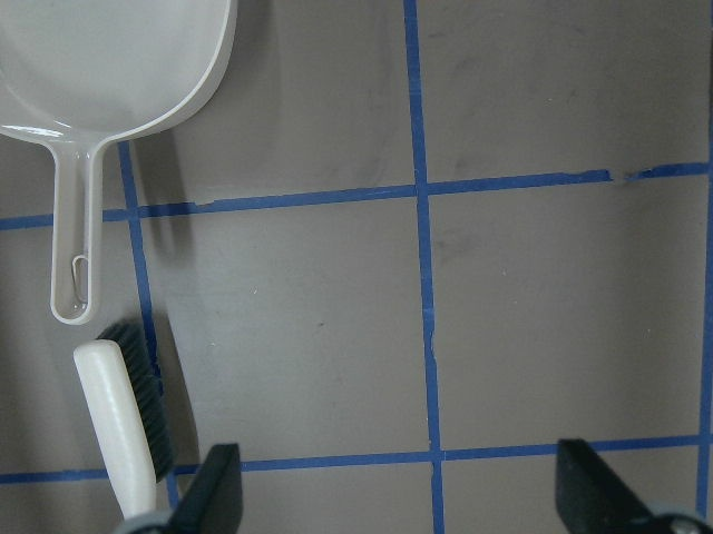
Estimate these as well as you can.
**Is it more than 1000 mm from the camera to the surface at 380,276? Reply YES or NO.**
NO.

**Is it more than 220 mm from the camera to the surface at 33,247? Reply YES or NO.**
YES.

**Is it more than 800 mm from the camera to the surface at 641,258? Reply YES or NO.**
NO.

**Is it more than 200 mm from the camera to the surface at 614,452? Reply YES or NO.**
YES.

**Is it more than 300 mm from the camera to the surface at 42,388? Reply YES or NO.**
YES.

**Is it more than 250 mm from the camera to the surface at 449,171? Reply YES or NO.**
YES.

